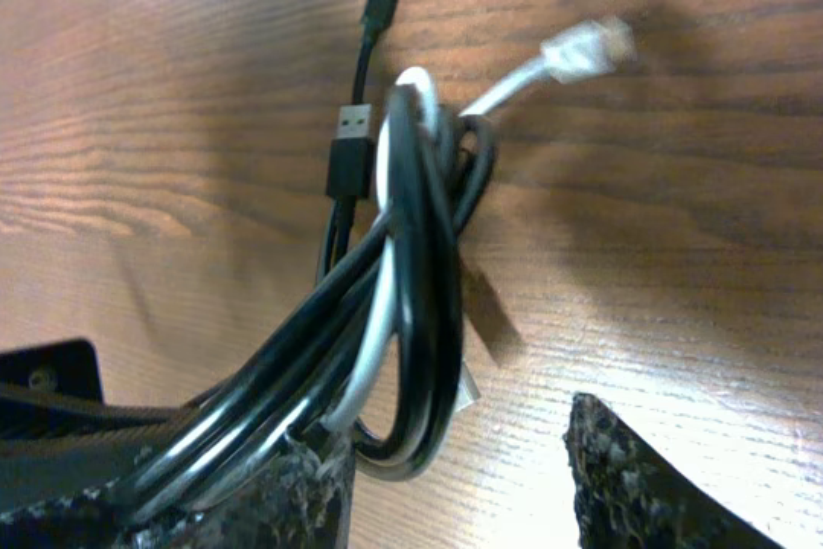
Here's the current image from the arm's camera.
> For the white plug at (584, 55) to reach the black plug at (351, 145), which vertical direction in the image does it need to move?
down
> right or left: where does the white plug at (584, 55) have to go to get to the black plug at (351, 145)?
left
